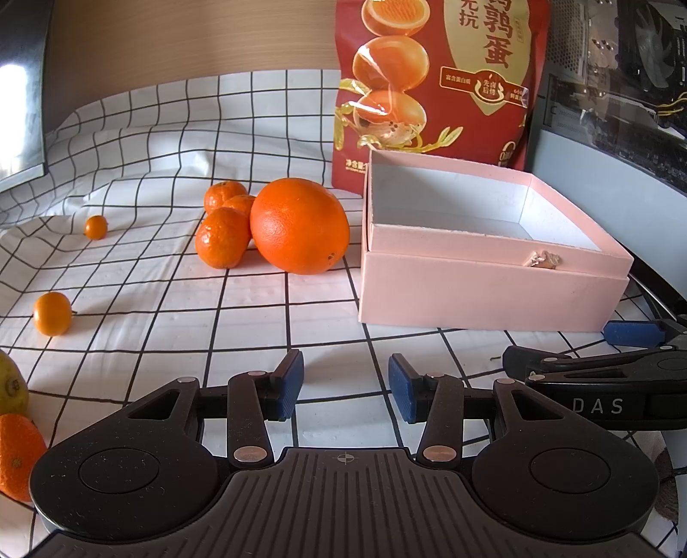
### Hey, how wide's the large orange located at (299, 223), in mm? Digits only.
70

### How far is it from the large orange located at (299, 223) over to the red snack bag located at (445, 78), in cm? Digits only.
25.3

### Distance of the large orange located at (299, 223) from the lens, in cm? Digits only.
20.7

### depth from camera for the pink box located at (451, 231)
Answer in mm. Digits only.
167

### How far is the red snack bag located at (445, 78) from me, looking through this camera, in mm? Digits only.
294

